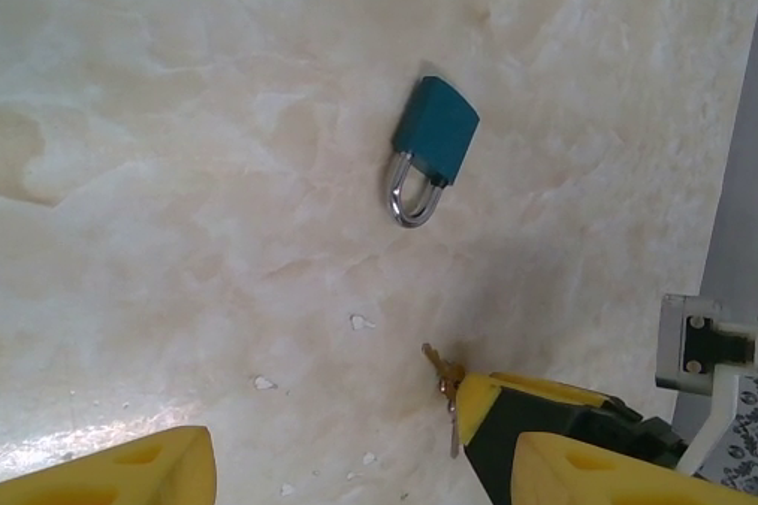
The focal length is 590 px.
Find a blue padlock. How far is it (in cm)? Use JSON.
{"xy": [434, 135], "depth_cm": 25.3}
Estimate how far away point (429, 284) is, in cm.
29.0
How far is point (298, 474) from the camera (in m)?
0.256
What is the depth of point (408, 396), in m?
0.297
